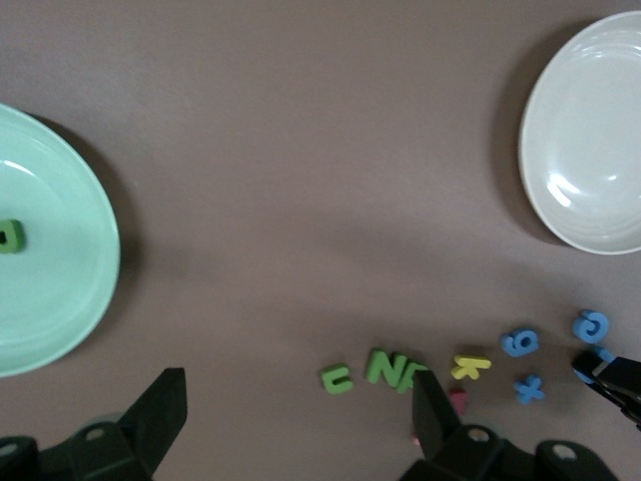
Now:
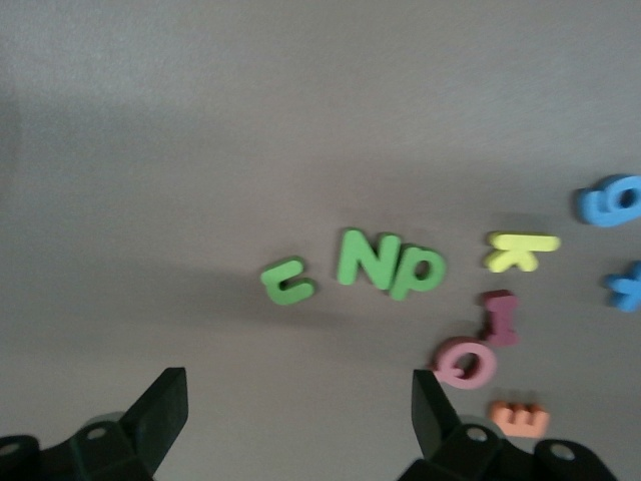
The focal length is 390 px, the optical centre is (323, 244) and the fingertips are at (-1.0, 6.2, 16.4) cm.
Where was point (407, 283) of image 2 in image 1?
[407, 383]
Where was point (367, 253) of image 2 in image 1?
[387, 365]
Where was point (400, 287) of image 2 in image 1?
[403, 385]
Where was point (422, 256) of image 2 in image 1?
[417, 367]
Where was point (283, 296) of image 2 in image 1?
[334, 388]
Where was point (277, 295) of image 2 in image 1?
[331, 387]
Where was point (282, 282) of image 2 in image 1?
[334, 380]
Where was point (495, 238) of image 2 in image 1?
[457, 359]
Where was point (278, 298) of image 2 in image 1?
[331, 389]
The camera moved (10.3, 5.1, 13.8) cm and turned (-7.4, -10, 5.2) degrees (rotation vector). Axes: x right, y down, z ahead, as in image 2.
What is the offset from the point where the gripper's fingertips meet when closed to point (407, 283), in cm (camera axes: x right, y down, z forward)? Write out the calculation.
Same point in image 1: (407, 383)
Lens distortion: small
Corrected for the turn = (407, 383) rotated by (7.4, 10, -5.2) degrees = (488, 323)
Shift in x = 488 - 407 = 81 px
Pixels from centre = 488 - 323 = 165 px
Depth = (focal length × move right - pixels from centre × move ahead) / shift = (390 × 10.3 - 165 × 13.8) / 81 = (4017 - 2277) / 81 = 1740 / 81 = 21.5 cm
Right of the camera = (x - centre x) × depth / focal length = (407 - 323) × 21.5 / 390 = 4.6 cm
Down from the camera = (y - centre y) × depth / focal length = (283 - 244) × 21.5 / 390 = 2.1 cm
Offset = (right, down, depth) - fingertips = (4.6, 2.1, 21.5) - (-1.0, 6.2, 16.4) = (5.6, -4.1, 5.1) cm
Is that point where the fingertips would close? no
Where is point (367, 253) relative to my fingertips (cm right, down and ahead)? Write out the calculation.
Same point in image 1: (387, 365)
Lens distortion: small
Corrected for the turn = (387, 365) rotated by (7.4, 10, -5.2) degrees = (465, 306)
Shift in x = 465 - 367 = 98 px
Pixels from centre = 465 - 323 = 142 px
Depth = (focal length × move right - pixels from centre × move ahead) / shift = (390 × 10.3 - 142 × 13.8) / 98 = (4017 - 1959.6) / 98 = 2057.4 / 98 = 21.0 cm
Right of the camera = (x - centre x) × depth / focal length = (367 - 323) × 21.0 / 390 = 2.4 cm
Down from the camera = (y - centre y) × depth / focal length = (253 - 244) × 21.0 / 390 = 0.5 cm
Offset = (right, down, depth) - fingertips = (2.4, 0.5, 21.0) - (-1.0, 6.2, 16.4) = (3.4, -5.7, 4.6) cm
Is that point where the fingertips would close? no
